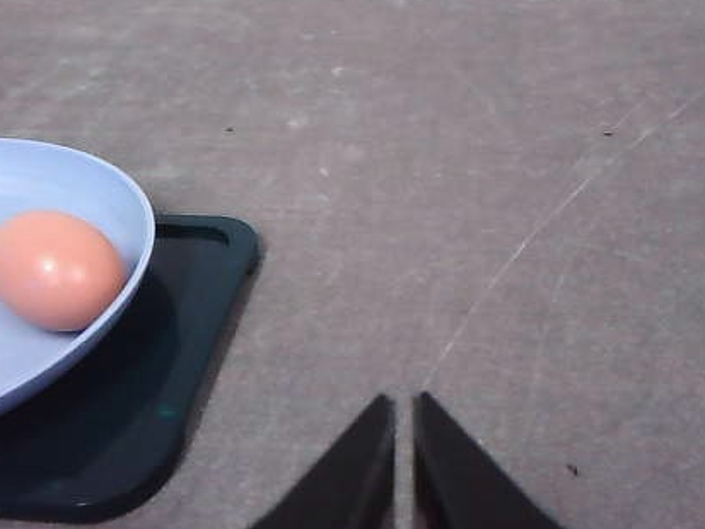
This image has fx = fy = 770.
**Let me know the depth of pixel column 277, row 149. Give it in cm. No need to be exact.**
44 centimetres

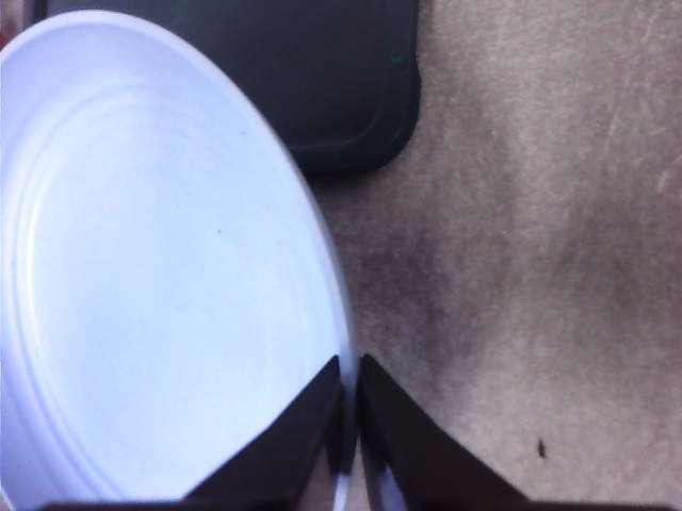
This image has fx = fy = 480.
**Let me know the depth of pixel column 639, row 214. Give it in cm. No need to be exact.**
14 centimetres

